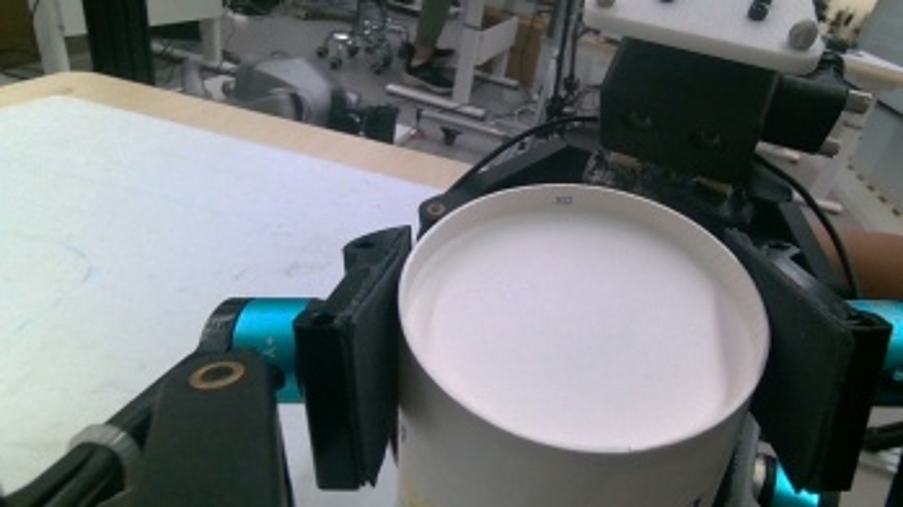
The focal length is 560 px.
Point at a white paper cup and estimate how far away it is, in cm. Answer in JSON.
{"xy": [586, 316], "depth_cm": 8.2}
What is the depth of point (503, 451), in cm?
6.7
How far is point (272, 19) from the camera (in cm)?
338.8
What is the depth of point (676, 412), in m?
0.07
